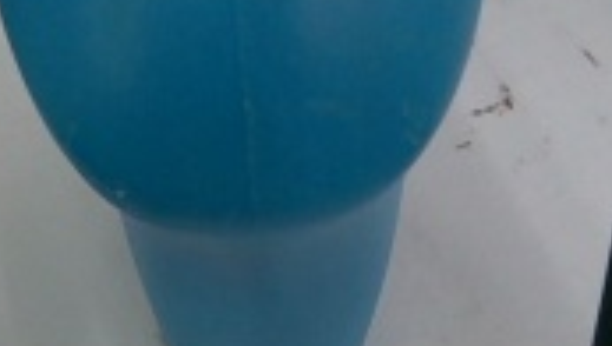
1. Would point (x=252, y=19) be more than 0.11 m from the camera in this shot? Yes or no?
No.
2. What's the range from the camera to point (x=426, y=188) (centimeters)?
Approx. 23.5 cm.
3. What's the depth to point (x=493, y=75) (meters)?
Approx. 0.254 m.
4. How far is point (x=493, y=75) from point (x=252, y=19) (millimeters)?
Approx. 198 mm.
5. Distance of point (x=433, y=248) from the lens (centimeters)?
Approx. 22.6 cm.
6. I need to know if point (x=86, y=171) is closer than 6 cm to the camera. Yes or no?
No.
